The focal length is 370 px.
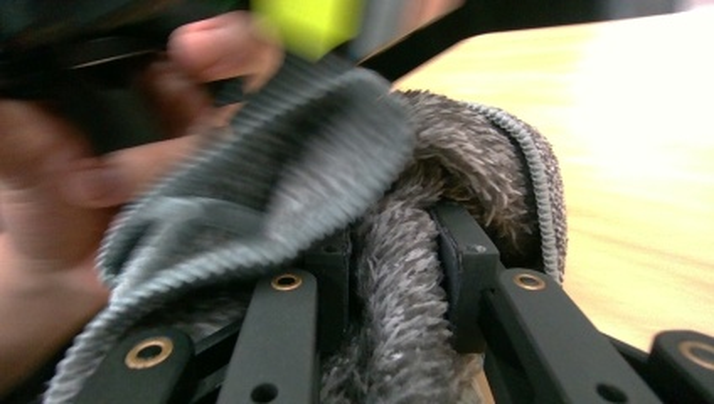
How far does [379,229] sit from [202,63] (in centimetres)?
9.2

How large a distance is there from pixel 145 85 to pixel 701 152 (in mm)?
312

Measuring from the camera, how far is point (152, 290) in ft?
0.24

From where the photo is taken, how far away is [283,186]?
0.277ft

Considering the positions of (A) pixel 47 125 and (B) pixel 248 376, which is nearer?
(B) pixel 248 376

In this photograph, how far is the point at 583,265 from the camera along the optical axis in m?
0.20

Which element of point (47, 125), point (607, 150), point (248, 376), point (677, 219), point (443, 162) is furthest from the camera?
point (607, 150)

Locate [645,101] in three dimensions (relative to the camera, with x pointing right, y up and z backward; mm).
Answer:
(234, 81, -294)

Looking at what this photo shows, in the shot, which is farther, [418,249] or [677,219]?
[677,219]

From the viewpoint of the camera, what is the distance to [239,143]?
8.2 cm

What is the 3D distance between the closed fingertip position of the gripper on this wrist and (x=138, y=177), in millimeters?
90

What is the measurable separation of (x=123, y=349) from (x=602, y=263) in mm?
217

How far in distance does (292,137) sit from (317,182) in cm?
2.3

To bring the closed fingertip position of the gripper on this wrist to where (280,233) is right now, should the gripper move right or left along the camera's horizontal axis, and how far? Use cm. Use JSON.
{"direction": "left", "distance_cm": 2.5}

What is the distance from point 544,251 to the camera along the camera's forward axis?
9.8 cm

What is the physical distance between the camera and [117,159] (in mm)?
131

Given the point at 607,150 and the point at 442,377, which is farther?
the point at 607,150

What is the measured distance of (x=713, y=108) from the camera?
0.26m

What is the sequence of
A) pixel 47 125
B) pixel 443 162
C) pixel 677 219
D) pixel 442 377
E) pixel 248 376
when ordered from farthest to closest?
pixel 677 219, pixel 47 125, pixel 443 162, pixel 442 377, pixel 248 376

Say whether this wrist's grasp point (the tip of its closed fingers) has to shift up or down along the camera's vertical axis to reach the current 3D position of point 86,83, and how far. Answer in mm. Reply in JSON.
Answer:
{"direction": "up", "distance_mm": 47}

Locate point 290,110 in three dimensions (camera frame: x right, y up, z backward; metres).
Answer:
(-0.018, 0.026, -0.102)

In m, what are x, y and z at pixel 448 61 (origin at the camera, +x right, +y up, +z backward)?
(0.140, 0.212, -0.553)

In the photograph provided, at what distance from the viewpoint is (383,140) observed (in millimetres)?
84

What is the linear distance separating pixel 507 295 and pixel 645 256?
0.17 m

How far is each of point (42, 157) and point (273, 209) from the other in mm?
98

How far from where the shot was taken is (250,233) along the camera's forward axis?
81mm

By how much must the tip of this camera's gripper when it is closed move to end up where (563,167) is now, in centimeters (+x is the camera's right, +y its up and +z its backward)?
(14.3, 3.1, -15.4)
